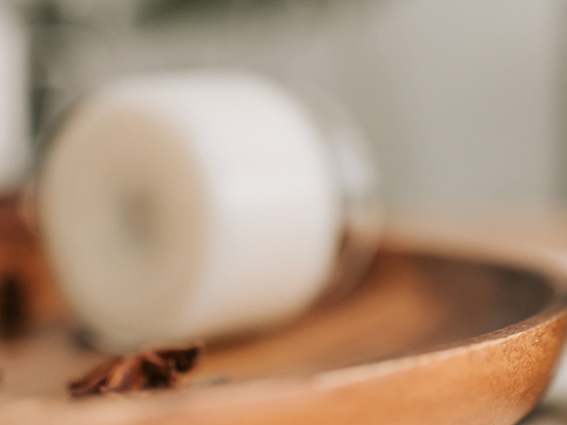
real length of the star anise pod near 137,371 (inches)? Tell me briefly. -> Around 1.0 inches long.
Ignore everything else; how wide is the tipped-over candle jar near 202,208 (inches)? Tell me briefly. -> roughly 2.5 inches
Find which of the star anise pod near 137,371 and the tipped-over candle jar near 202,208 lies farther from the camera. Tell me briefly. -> The tipped-over candle jar.
